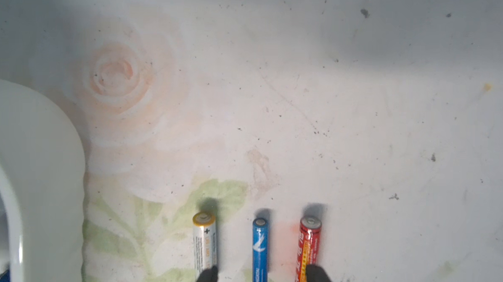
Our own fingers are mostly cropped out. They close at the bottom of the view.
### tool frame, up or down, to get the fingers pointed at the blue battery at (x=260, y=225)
down

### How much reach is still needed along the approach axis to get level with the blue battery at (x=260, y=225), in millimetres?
about 70 millimetres

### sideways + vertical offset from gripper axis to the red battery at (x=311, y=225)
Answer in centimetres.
3.5 centimetres right / 4.9 centimetres down

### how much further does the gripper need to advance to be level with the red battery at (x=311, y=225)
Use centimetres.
about 6.8 centimetres

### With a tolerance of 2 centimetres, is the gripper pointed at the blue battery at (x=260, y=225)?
nope

